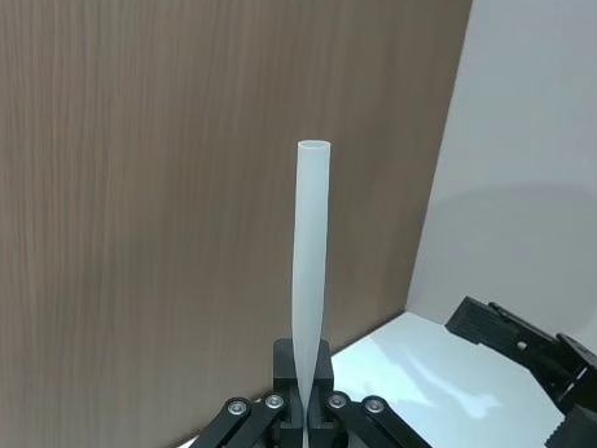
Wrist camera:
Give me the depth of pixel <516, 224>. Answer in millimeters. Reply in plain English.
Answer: Seen from the camera, pixel <516, 224> lies at a depth of 730 mm.
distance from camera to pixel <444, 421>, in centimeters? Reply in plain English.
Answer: From where the picture was taken, pixel <444, 421> is about 59.3 cm away.
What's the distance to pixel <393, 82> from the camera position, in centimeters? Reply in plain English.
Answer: Relative to the camera, pixel <393, 82> sits at a depth of 60.6 cm.
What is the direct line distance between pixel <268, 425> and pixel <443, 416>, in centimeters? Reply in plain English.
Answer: Pixel <268, 425> and pixel <443, 416> are 51.9 cm apart.
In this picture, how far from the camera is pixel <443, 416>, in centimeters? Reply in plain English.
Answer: Pixel <443, 416> sits 60.4 cm from the camera.
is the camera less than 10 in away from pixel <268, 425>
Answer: Yep
